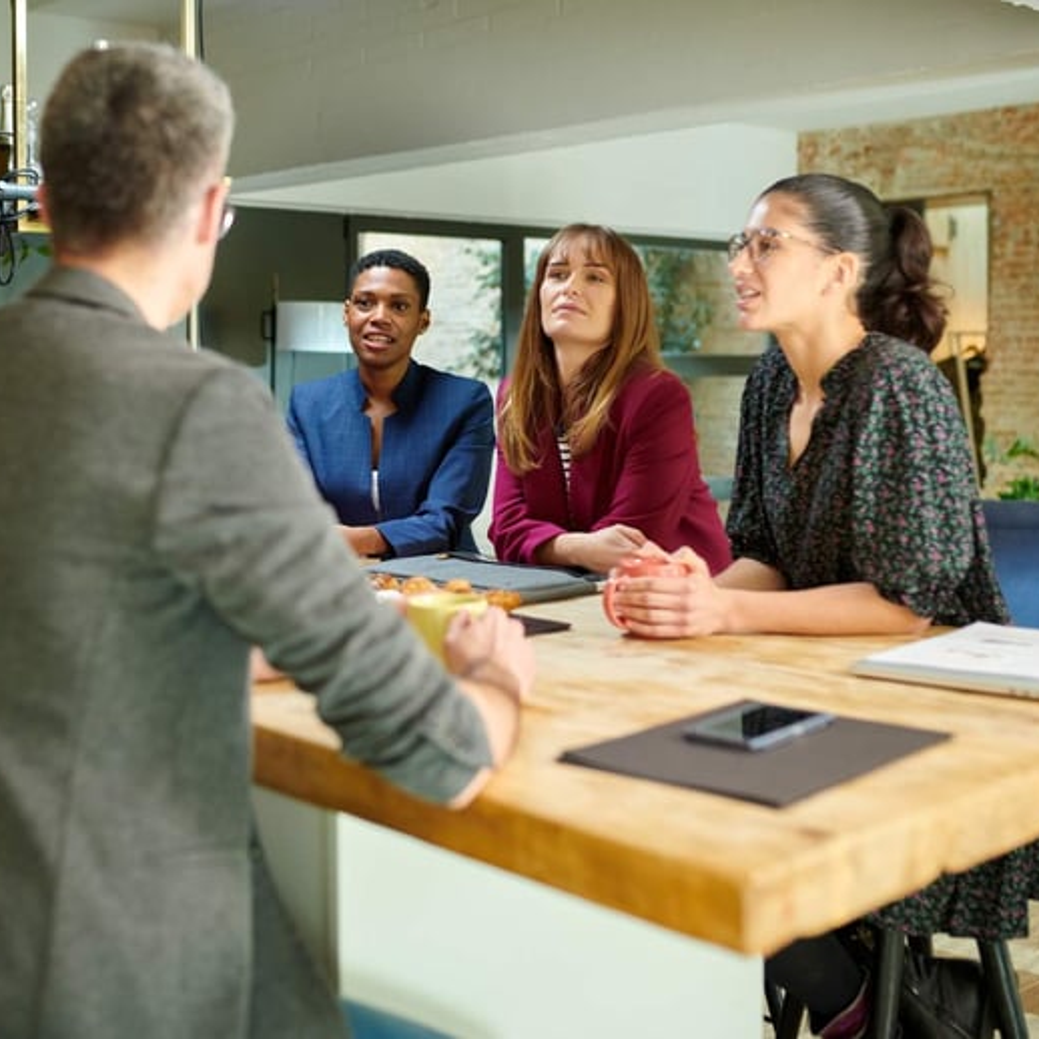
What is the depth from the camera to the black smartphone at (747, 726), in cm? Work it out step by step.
Opposite edges: (682, 736), (831, 716)
Actual size parallel to the image plane ≈ 15.1 cm
Size in pixels = √((831 − 682)² + (736 − 716)²) = 150 px
Focal length ≈ 1580 px
Depth = focal length × actual size / size in pixels = 1580 × 15.1 / 150 = 159.1 cm
